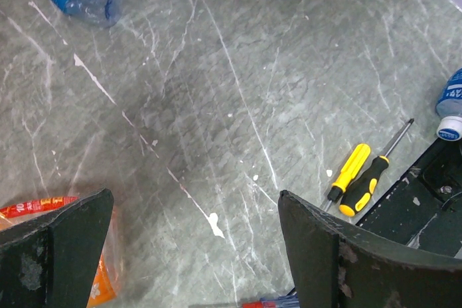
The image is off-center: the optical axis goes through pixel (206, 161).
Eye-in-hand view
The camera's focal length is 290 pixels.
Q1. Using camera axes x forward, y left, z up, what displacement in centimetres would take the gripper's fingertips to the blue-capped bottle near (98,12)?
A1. 26.8, 15.2, 23.5

